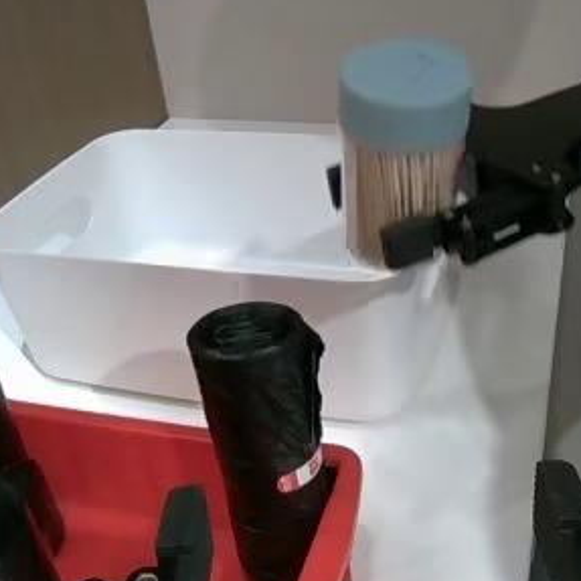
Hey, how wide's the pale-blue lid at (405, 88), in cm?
4.8
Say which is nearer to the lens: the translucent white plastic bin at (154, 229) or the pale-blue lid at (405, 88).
pale-blue lid
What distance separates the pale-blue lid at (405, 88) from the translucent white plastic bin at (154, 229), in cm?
44.8
